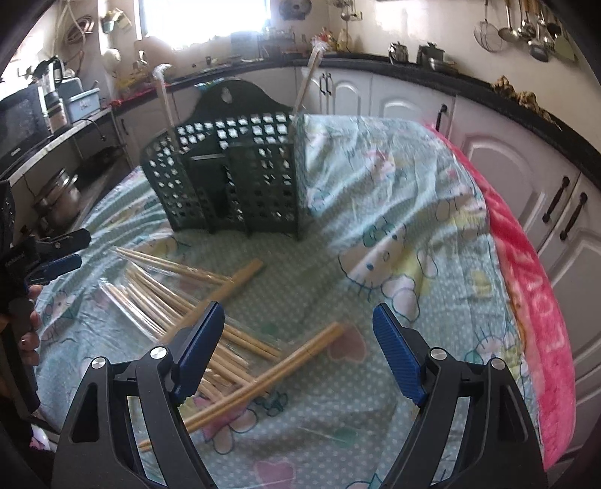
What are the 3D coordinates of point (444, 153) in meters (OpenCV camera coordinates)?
(0.298, -0.191, 0.376)

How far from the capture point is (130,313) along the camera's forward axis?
0.601 ft

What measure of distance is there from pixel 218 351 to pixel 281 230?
0.470 feet

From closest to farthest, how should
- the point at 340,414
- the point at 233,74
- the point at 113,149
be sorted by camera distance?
the point at 340,414 < the point at 113,149 < the point at 233,74

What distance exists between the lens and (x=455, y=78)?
14.69 inches

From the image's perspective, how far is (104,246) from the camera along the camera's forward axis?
268 millimetres

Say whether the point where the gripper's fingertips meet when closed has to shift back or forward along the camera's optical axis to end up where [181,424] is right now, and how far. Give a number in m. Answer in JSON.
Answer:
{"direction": "back", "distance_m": 0.085}

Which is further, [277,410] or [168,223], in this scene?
[168,223]

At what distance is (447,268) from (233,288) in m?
0.217

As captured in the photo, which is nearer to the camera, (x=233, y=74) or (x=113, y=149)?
(x=113, y=149)

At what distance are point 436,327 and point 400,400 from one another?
7.1 cm

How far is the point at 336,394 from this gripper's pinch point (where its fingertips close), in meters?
0.072

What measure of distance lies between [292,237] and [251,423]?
0.186 m

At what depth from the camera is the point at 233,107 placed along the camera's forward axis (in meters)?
0.219

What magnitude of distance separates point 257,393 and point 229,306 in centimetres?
8.3

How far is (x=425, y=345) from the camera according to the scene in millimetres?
76

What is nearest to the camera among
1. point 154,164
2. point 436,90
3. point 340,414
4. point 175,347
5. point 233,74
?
point 175,347

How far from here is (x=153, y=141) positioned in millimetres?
213

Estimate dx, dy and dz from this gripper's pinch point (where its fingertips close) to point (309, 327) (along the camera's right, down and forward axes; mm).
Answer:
(8, 28, 49)

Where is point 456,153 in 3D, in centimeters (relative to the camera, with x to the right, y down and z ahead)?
(35.6, -21.1, 40.1)

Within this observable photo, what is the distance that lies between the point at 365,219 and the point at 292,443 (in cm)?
23.4

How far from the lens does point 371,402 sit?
5.10 inches

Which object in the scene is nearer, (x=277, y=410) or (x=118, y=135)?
(x=277, y=410)

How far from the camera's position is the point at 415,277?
20.1 cm

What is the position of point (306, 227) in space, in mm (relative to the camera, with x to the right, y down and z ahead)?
(9, -22, 259)

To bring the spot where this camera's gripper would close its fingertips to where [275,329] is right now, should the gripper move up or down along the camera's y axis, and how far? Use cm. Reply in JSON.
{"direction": "down", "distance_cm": 3.0}

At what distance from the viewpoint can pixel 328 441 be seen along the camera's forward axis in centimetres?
11.3
